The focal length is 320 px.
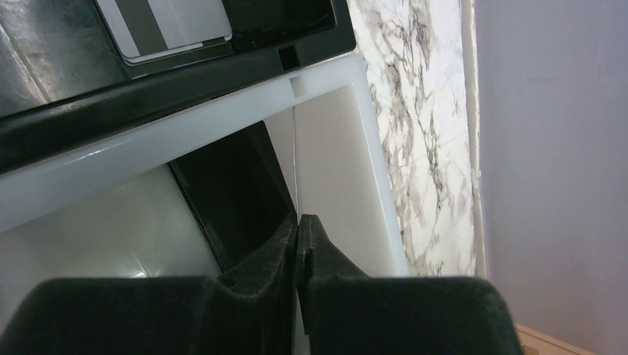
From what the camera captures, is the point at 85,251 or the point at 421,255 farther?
the point at 421,255

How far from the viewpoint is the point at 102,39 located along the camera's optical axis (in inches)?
5.27

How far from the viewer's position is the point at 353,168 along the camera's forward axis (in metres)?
0.142

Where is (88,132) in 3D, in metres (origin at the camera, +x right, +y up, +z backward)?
(-0.053, 0.011, -0.074)

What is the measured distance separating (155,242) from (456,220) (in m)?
0.317

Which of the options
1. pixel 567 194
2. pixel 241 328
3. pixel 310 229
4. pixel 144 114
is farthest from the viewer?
pixel 567 194

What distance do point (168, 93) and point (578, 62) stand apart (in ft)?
1.217

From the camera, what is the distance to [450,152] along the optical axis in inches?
13.37

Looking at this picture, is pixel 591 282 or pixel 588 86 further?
pixel 591 282

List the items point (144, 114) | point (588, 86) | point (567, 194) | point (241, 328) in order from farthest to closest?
point (567, 194) → point (588, 86) → point (144, 114) → point (241, 328)

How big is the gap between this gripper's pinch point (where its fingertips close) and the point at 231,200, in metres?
0.048

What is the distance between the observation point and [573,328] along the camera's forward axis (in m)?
0.387

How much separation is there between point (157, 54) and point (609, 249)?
442 mm

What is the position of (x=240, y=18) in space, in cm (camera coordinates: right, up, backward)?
(-3.8, 8.1, -16.0)

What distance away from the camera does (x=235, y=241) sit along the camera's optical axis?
179 mm

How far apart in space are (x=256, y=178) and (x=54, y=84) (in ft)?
0.320

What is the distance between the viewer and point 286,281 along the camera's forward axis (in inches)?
2.88

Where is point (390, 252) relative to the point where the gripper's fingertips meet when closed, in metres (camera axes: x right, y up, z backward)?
(0.043, -0.017, -0.005)

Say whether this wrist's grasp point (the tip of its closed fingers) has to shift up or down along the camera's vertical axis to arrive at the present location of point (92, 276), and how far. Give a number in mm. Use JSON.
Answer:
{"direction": "down", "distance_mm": 24}

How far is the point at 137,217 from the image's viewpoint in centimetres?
15.0

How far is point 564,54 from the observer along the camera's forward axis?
1.004 feet

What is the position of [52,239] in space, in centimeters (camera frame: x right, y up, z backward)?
(-10.8, -2.5, -13.0)

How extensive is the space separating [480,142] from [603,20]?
0.156m

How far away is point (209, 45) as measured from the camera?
0.159 meters

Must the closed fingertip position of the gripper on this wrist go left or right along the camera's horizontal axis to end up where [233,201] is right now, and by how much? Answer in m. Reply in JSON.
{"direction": "left", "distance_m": 0.039}

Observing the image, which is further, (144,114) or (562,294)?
(562,294)

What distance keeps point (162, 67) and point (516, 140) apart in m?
0.372
